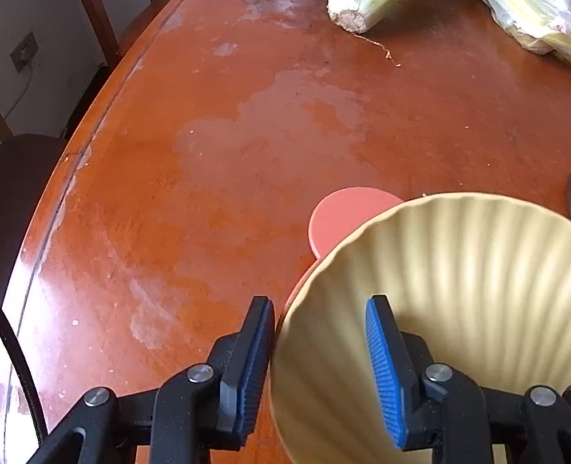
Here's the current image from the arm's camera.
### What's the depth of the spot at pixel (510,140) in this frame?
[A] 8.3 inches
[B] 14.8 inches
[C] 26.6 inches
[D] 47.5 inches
[A]

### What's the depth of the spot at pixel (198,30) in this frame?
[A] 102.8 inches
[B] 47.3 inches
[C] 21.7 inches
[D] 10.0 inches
[D]

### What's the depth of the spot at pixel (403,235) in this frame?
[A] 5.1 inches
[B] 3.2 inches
[A]

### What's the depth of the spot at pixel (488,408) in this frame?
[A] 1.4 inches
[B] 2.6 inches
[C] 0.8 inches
[B]

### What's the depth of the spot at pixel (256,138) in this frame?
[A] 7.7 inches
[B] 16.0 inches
[A]

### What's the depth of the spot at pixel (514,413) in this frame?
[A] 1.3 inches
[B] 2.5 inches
[B]

